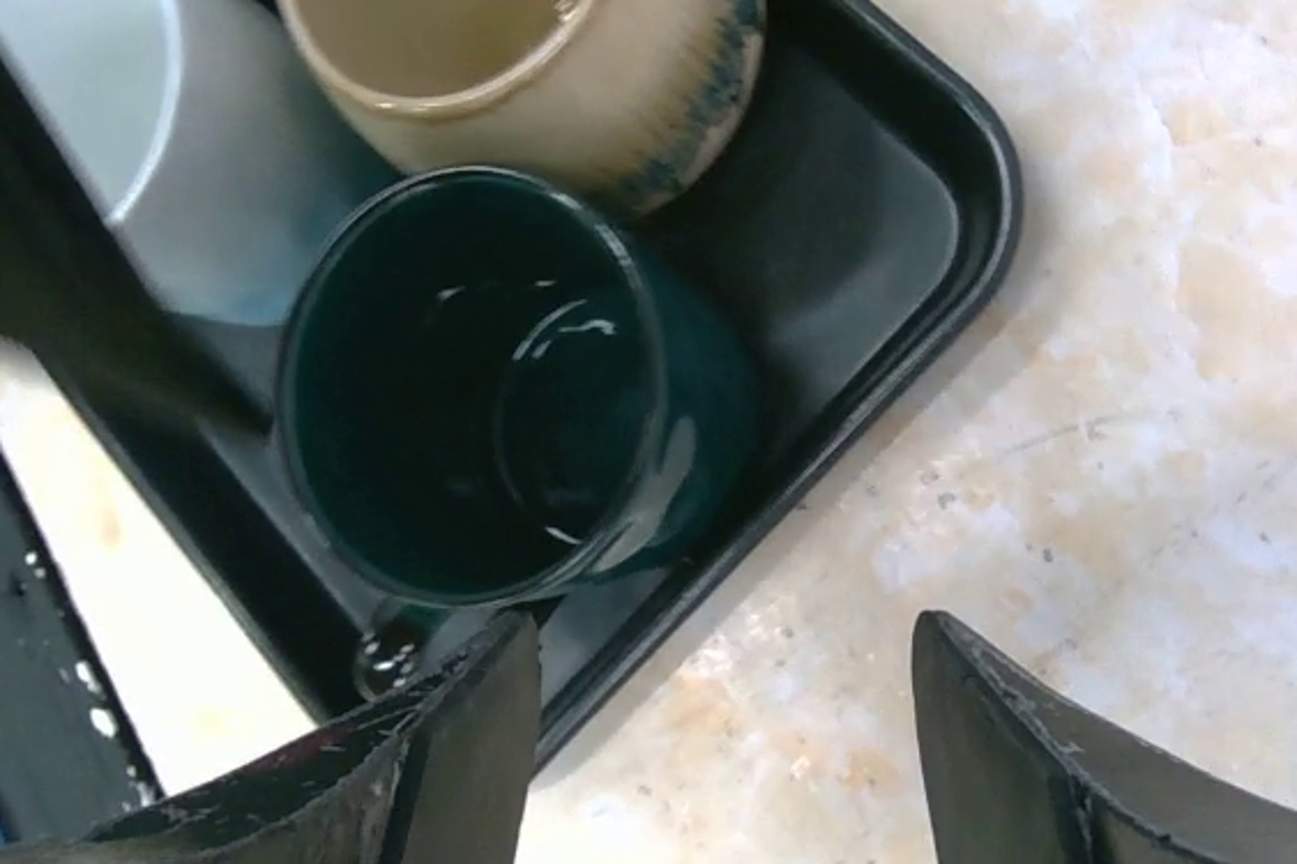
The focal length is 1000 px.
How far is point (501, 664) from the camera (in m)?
0.12
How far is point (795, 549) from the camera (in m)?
0.27
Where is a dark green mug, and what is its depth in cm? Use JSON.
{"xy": [517, 385], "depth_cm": 28.2}
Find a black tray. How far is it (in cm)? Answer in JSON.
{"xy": [842, 229], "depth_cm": 26.2}
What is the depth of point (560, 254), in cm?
24.3
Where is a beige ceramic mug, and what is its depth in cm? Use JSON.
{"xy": [551, 56], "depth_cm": 18.8}
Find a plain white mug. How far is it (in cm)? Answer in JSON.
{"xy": [224, 167], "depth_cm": 23.2}
